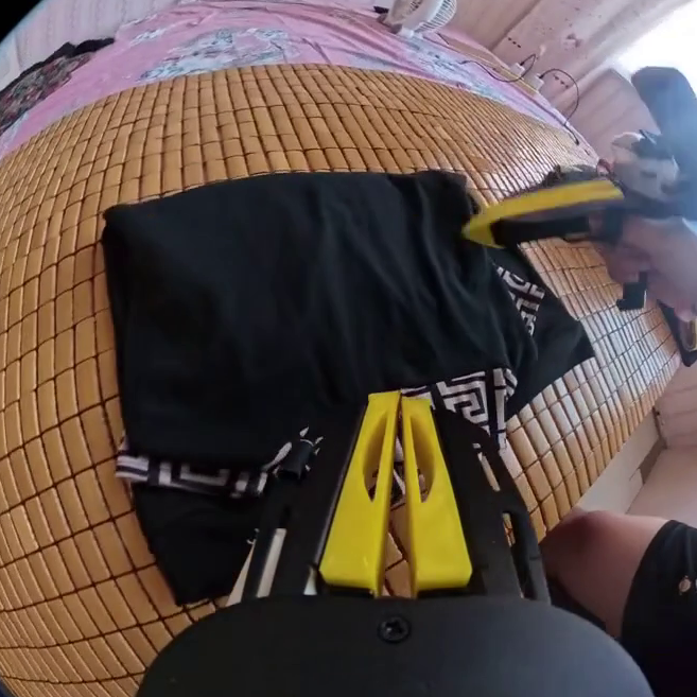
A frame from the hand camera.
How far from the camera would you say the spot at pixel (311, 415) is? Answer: Around 24.6 cm.
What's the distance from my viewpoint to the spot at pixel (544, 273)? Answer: Around 39.2 cm.
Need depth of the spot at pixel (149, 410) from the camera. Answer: Around 21.3 cm.
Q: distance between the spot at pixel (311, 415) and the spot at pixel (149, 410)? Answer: Around 13.6 cm.
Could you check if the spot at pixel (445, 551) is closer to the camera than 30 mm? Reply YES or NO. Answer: NO.
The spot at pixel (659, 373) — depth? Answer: Around 41.9 cm.
